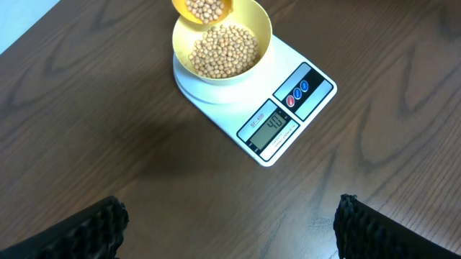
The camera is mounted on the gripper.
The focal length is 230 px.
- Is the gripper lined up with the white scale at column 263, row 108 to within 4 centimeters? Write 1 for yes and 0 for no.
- 0
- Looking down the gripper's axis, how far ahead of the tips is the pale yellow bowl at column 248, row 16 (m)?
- 0.269 meters
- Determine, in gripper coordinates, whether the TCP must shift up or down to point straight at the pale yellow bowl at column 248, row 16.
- up
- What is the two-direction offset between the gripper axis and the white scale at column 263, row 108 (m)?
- right 0.042 meters / down 0.041 meters
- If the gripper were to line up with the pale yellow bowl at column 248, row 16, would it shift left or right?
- right
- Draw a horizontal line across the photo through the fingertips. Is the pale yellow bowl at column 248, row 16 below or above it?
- above
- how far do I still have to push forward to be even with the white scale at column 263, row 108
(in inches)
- 8.8 inches
